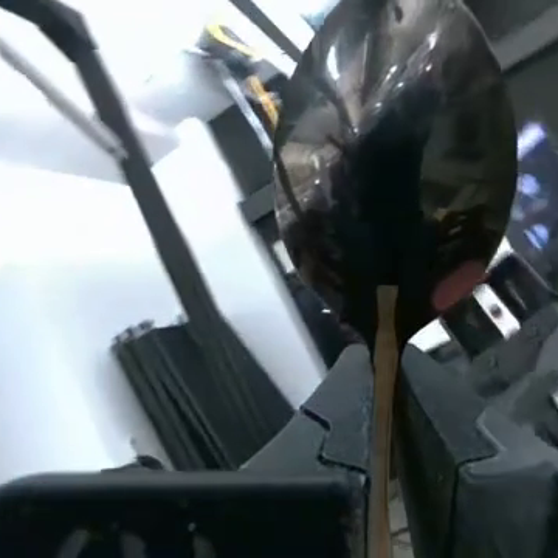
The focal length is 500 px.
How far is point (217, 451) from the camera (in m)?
2.760
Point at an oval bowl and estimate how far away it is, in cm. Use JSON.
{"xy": [396, 157], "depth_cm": 9.0}
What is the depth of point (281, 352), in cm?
368.8
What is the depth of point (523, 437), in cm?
6.5
